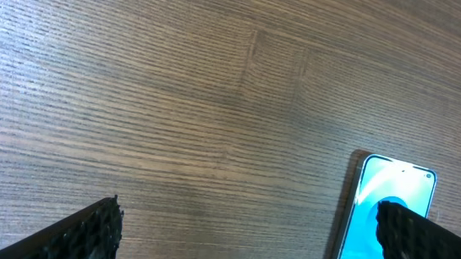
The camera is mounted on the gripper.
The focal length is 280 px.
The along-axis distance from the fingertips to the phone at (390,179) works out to 3.5 in.
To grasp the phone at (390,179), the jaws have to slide right.
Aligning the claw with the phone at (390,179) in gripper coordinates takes 3.9 in right and 2.2 in down.
